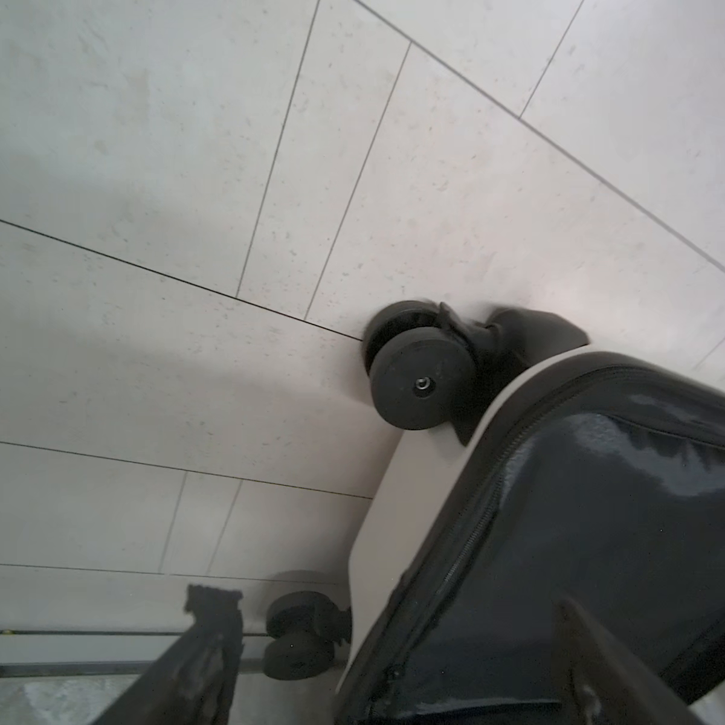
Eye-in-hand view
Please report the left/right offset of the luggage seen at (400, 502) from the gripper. right 0.1 inches
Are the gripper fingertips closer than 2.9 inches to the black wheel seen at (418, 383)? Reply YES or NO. NO
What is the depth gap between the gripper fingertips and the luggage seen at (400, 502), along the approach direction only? roughly 6.1 inches
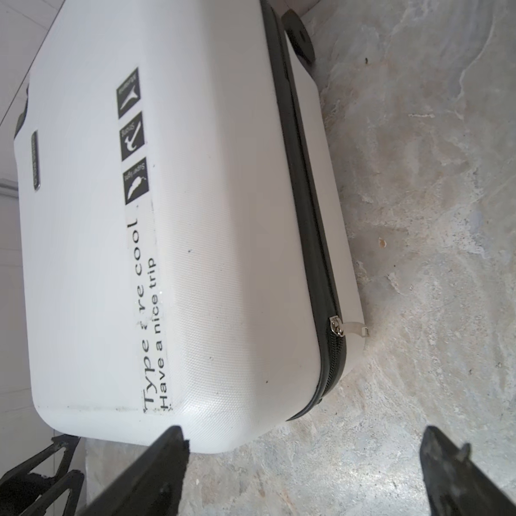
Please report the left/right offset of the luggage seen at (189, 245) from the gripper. left 2.3 inches
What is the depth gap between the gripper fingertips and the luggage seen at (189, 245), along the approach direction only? roughly 3.6 inches
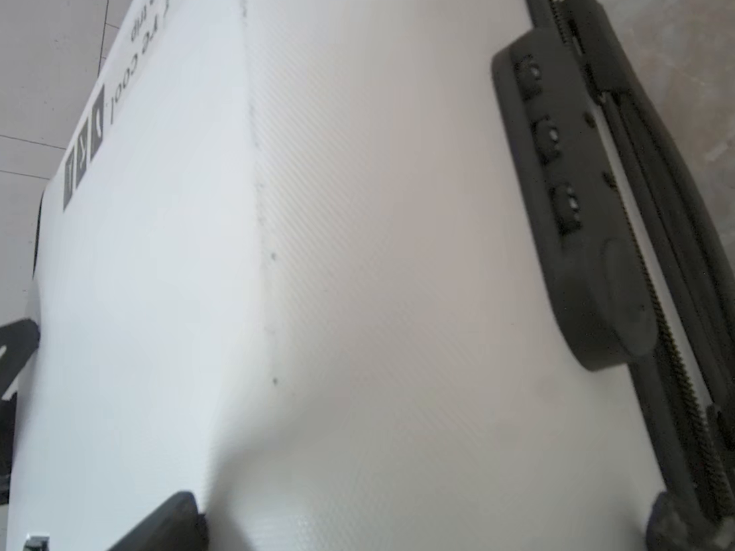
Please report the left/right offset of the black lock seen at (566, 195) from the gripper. right 1.4 inches
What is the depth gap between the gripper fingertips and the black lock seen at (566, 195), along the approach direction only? roughly 1.3 inches
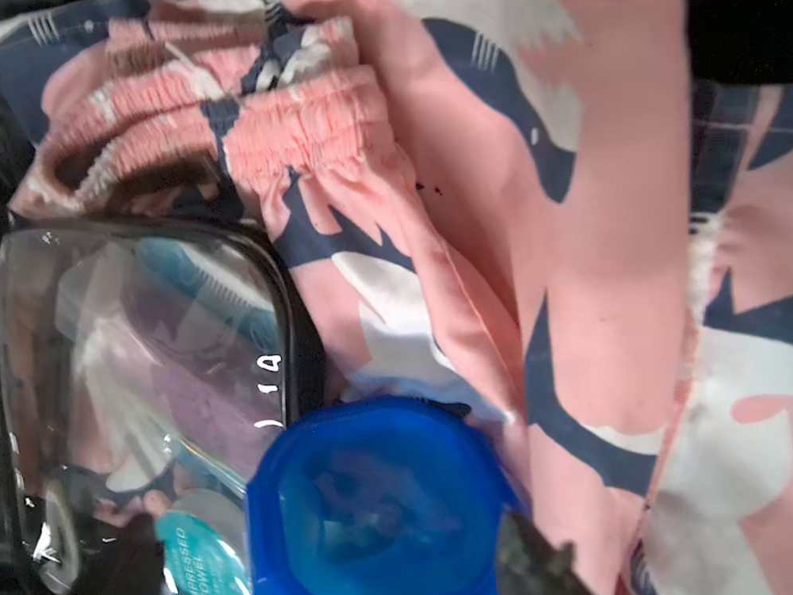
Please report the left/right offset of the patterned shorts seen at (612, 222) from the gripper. right 2.9 inches
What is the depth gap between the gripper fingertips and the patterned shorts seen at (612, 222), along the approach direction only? roughly 2.1 inches
